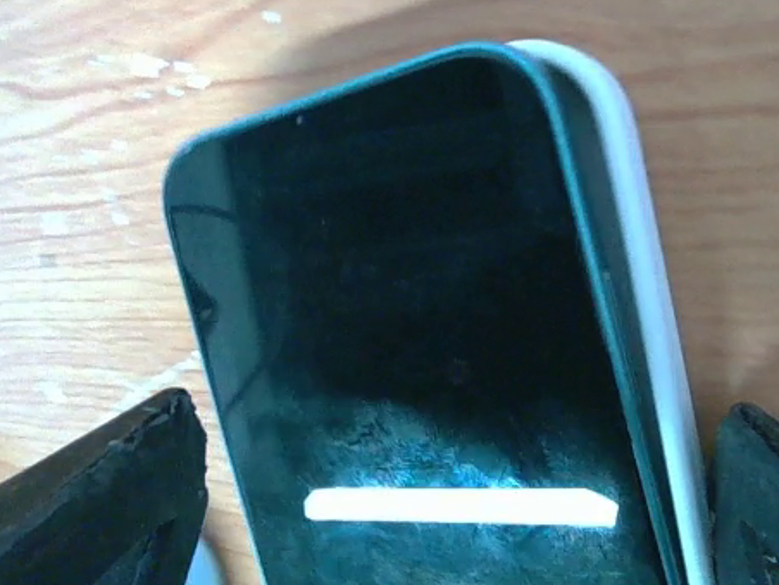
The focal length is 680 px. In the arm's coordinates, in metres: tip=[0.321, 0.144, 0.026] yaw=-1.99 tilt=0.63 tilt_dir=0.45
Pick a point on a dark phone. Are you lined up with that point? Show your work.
Dark phone: at (419, 352)
Where the gripper would land if lowered vertically: (463, 423)
Offset right in the picture ≈ -0.005 m
Offset up in the picture ≈ 0.010 m
Picture right, in the arm's axes = (cos(yaw), sin(yaw)) = (cos(-1.99), sin(-1.99)) = (-0.407, -0.913)
Picture up, in the arm's axes = (-sin(yaw), cos(yaw)) = (0.913, -0.407)
Move = offset right × picture right + offset up × picture up = -0.005 × (-0.407, -0.913) + 0.010 × (0.913, -0.407) = (0.011, 0.000) m
New position = tip + move = (0.321, 0.144) + (0.011, 0.000) = (0.332, 0.144) m
Length of the move = √(0.011² + 0.000²) = 0.011 m
Lined up (within 0.02 m)? 0.011 < 0.02, so yes
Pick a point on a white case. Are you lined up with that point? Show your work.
White case: at (647, 283)
Where the gripper would land if lowered vertically: (463, 423)
Offset right in the picture ≈ 0.023 m
Offset up in the picture ≈ 0.020 m
Picture right, in the arm's axes = (cos(yaw), sin(yaw)) = (cos(-1.99), sin(-1.99)) = (-0.407, -0.913)
Picture up, in the arm's axes = (-sin(yaw), cos(yaw)) = (0.913, -0.407)
Move = offset right × picture right + offset up × picture up = 0.023 × (-0.407, -0.913) + 0.020 × (0.913, -0.407) = (0.009, -0.029) m
New position = tip + move = (0.321, 0.144) + (0.009, -0.029) = (0.330, 0.115) m
Length of the move = √(0.009² + (-0.029)²) = 0.030 m
Lined up (within 0.02 m)? 0.030 ≥ 0.02, so no
